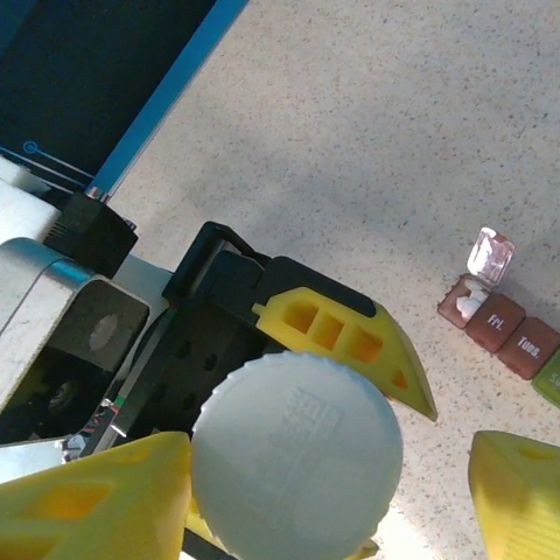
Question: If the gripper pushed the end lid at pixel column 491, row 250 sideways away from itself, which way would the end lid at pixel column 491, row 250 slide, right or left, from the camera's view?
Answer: Right.

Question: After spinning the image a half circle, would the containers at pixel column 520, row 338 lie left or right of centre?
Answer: Left.

